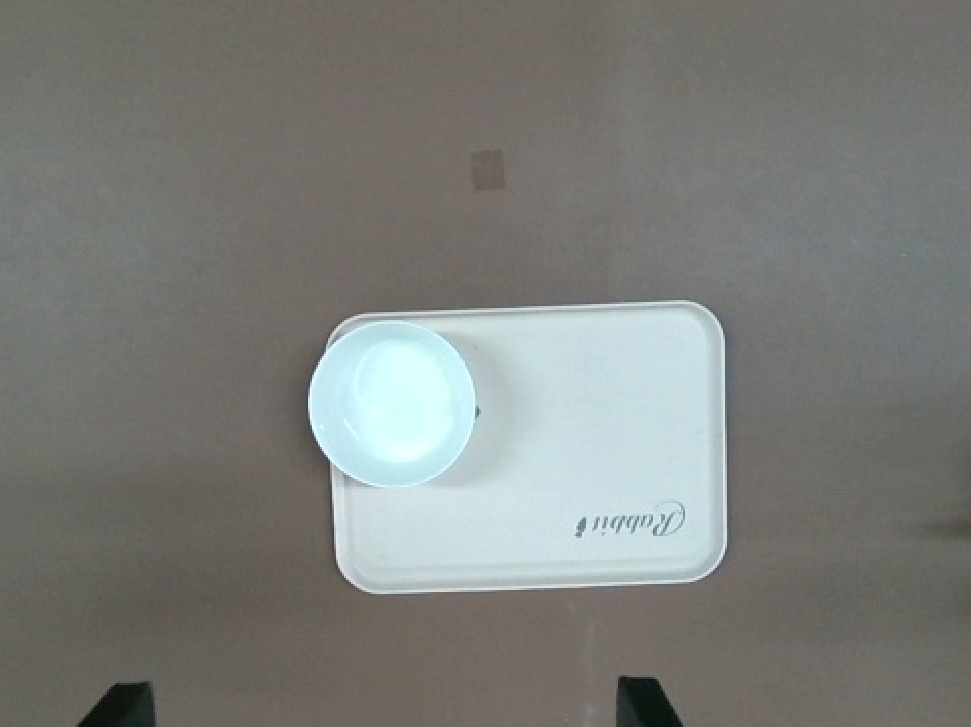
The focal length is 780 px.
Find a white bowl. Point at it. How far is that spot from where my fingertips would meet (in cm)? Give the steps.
Where the fingertips would meet: pixel (390, 694), depth ≈ 16.4 cm
White bowl: pixel (389, 395), depth ≈ 58.9 cm
Ahead = object depth − fingertip depth = 58.9 − 16.4 = 42.5 cm
Right of the fingertips ≈ -2.7 cm
Down from the fingertips ≈ -6.5 cm
Distance = √(ahead² + right² + down²) = √(42.5² + (-2.7)² + (-6.5)²) = 43.1 cm
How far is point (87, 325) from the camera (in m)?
0.608
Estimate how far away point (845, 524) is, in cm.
61.0
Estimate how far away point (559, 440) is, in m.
0.608
